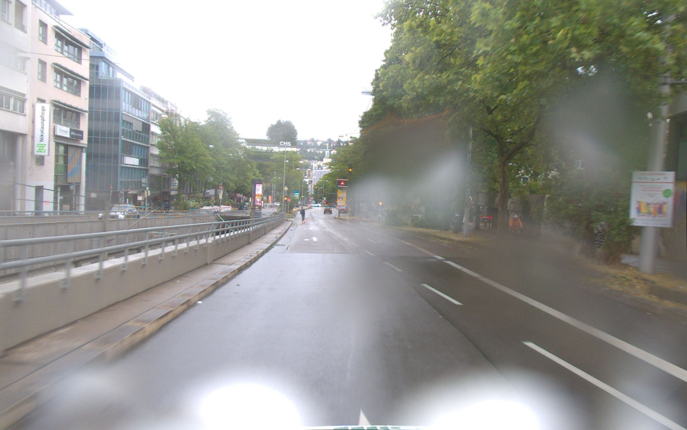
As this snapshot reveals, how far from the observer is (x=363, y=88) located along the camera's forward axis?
110 feet

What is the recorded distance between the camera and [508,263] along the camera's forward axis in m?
19.2

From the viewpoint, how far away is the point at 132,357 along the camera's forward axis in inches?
255

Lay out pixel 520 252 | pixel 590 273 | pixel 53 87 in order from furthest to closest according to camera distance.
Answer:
pixel 53 87 > pixel 520 252 > pixel 590 273

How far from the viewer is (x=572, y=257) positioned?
1799 centimetres

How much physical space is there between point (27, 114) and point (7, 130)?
347 cm

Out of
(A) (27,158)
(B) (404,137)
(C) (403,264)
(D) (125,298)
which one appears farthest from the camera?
(A) (27,158)

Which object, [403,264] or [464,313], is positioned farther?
[403,264]

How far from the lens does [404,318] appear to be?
8.57 m

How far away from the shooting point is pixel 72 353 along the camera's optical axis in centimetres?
561

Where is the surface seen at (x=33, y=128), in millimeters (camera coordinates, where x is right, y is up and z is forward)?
(-25261, 6320, 46178)

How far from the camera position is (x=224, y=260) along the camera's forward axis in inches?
651

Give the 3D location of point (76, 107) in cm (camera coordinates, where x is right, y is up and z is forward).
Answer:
(-2632, 959, 5580)

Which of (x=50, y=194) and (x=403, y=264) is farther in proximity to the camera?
(x=50, y=194)

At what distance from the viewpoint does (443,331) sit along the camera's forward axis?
772cm

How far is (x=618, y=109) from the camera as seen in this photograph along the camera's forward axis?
60.7 ft

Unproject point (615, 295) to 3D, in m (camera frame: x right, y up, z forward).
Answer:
(5.27, -1.58, 11.44)

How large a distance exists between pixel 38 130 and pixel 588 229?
4407cm

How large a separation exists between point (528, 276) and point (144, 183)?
205 feet

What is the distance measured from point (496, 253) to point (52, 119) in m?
43.3

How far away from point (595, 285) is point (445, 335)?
21.8 feet

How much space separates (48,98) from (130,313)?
48.3m

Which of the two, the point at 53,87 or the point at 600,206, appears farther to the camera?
the point at 53,87
